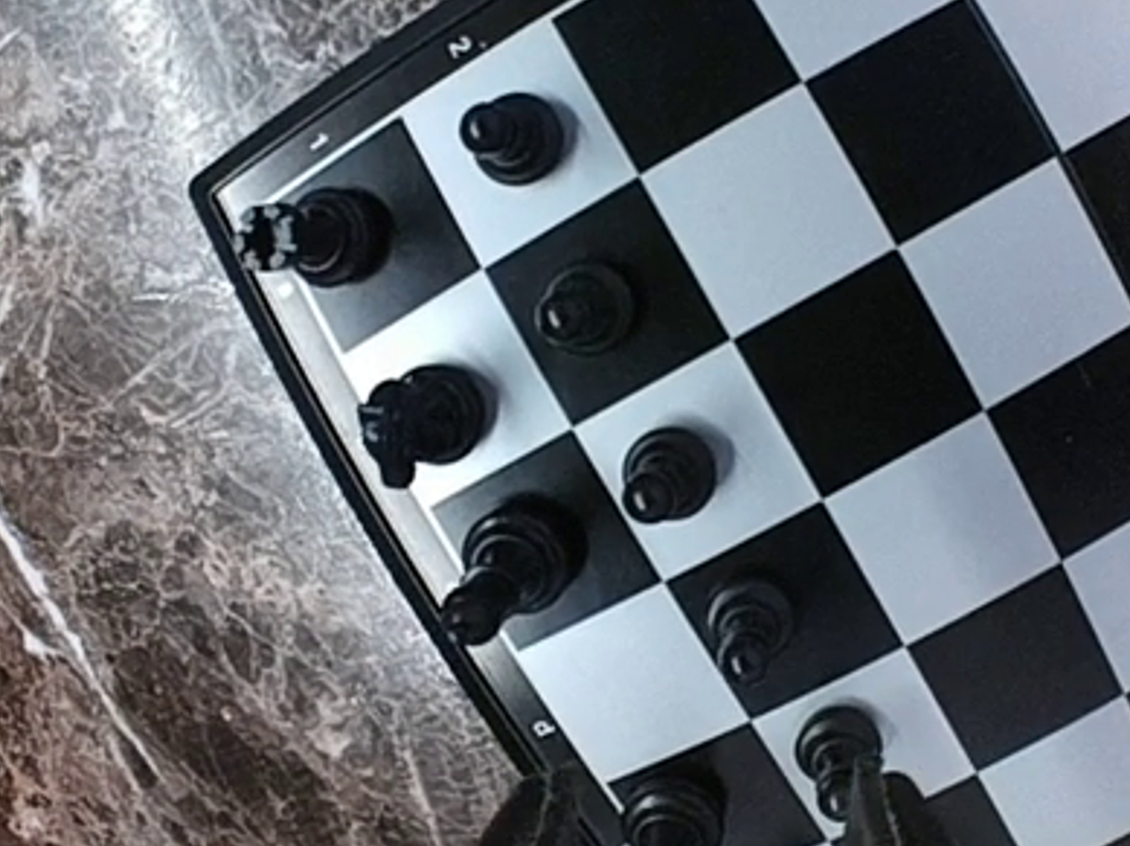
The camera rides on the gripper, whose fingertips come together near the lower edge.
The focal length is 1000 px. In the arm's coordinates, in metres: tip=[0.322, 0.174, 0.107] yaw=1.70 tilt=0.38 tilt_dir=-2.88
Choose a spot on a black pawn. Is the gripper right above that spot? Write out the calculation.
Black pawn: pixel (515, 135)
Going straight down, the gripper lands at: (737, 592)
Error right in the image ≈ -0.034 m
Error up in the image ≈ 0.076 m
Image right, in the arm's axes = (cos(yaw), sin(yaw)) = (cos(1.70), sin(1.70)) = (-0.129, 0.992)
Image up, in the arm's axes = (-sin(yaw), cos(yaw)) = (-0.992, -0.129)
Move = error right × image right + error up × image up = -0.034 × (-0.129, 0.992) + 0.076 × (-0.992, -0.129) = (-0.071, -0.044) m
Goal = tip + move = (0.322, 0.174) + (-0.071, -0.044) = (0.251, 0.130) m
Distance to move = √((-0.071)² + (-0.044)²) = 0.084 m
Lined up (within 0.02 m)? 0.084 ≥ 0.02, so no
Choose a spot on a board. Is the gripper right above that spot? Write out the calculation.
Board: pixel (1023, 193)
Going straight down, the gripper lands at: (737, 592)
Error right in the image ≈ 0.048 m
Error up in the image ≈ 0.067 m
Image right, in the arm's axes = (cos(yaw), sin(yaw)) = (cos(1.70), sin(1.70)) = (-0.129, 0.992)
Image up, in the arm's axes = (-sin(yaw), cos(yaw)) = (-0.992, -0.129)
Move = error right × image right + error up × image up = 0.048 × (-0.129, 0.992) + 0.067 × (-0.992, -0.129) = (-0.073, 0.039) m
Goal = tip + move = (0.322, 0.174) + (-0.073, 0.039) = (0.249, 0.213) m
Distance to move = √((-0.073)² + 0.039²) = 0.083 m
Lined up (within 0.02 m)? 0.083 ≥ 0.02, so no
